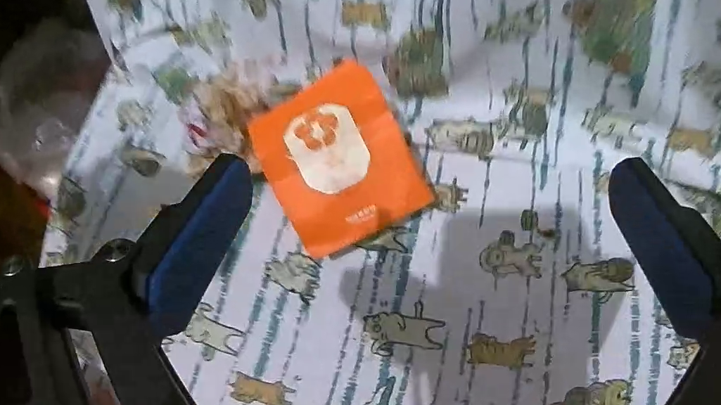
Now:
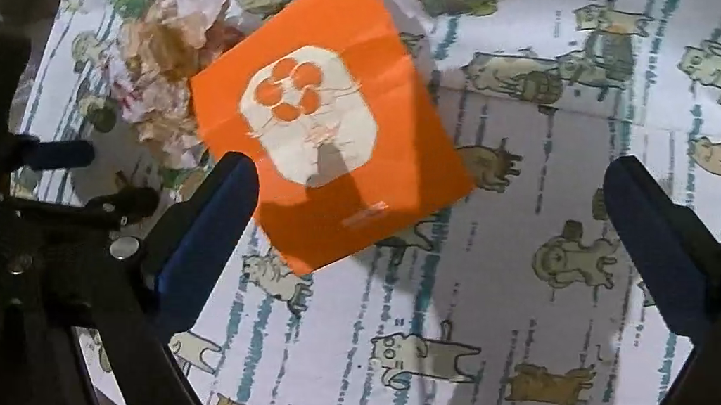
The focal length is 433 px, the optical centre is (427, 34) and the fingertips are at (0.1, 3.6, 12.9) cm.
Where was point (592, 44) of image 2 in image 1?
[515, 112]
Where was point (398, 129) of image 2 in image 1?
[386, 157]
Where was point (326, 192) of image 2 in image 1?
[335, 197]
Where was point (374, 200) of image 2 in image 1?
[368, 204]
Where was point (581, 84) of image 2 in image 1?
[507, 138]
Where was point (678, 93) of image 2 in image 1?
[582, 142]
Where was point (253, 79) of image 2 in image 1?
[293, 122]
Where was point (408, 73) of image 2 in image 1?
[392, 122]
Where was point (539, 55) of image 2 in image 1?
[478, 121]
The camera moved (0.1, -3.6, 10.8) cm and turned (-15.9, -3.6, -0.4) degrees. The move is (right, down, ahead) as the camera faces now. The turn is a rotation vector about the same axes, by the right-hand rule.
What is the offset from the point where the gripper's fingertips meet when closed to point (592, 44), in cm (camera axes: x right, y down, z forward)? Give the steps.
Match in image 1: (515, 112)
Lens distortion: small
Without the rotation = (515, 112) rotated by (15.9, 3.6, 0.4) degrees = (543, -8)
Disparity in y = -8 - 44 = -52 px
Pixels from centre = -8 - 34 = -42 px
Depth = (focal length × move down - pixels from centre × move ahead) / disparity = (433 × (-3.6) - (-42) × 10.8) / (-52) = (-1558.8 - (-453.6)) / (-52) = -1105.2 / (-52) = 21.3 cm
Right of the camera ≈ 8.6 cm
Down from the camera ≈ 0.5 cm
From the fingertips = (right, down, depth) - fingertips = (8.6, 0.5, 21.3) - (0.1, 3.6, 12.9) = (8.5, -3.1, 8.4) cm
Between the fingers? no
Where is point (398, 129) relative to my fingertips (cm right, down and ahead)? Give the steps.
Match in image 1: (386, 157)
Lens distortion: small
Without the rotation = (386, 157) rotated by (15.9, 3.6, 0.4) degrees = (414, 33)
Disparity in y = 33 - 129 = -96 px
Pixels from centre = 33 - 34 = -1 px
Depth = (focal length × move down - pixels from centre × move ahead) / disparity = (433 × (-3.6) - (-1) × 10.8) / (-96) = (-1558.8 - (-10.8)) / (-96) = -1548 / (-96) = 16.1 cm
Right of the camera = (x - centre x) × depth / focal length = (398 - 427) × 16.1 / 433 = -1.1 cm
Down from the camera = (y - centre y) × depth / focal length = (129 - 34) × 16.1 / 433 = 3.5 cm
From the fingertips = (right, down, depth) - fingertips = (-1.1, 3.5, 16.1) - (0.1, 3.6, 12.9) = (-1.2, -0.1, 3.2) cm
Between the fingers? no
